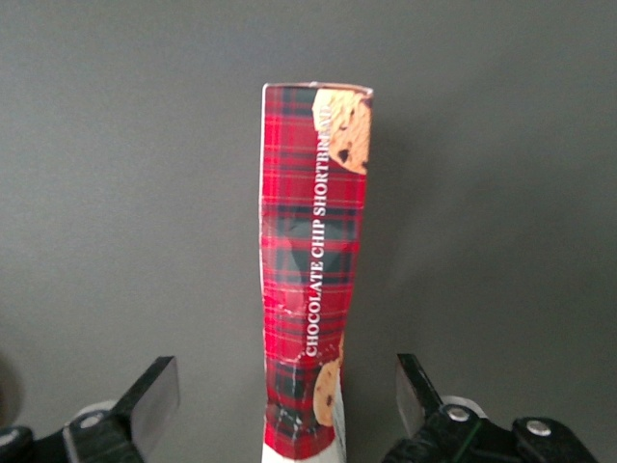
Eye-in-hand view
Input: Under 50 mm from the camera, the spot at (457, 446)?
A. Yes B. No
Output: B.
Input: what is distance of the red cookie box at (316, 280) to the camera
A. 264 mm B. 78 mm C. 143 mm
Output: C.
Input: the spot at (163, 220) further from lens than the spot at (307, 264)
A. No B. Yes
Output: B.
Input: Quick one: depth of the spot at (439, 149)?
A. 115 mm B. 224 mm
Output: B.
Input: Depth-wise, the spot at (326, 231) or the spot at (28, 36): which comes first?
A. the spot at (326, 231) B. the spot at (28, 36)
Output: A.
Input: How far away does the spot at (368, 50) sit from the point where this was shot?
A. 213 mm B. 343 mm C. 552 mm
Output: A.
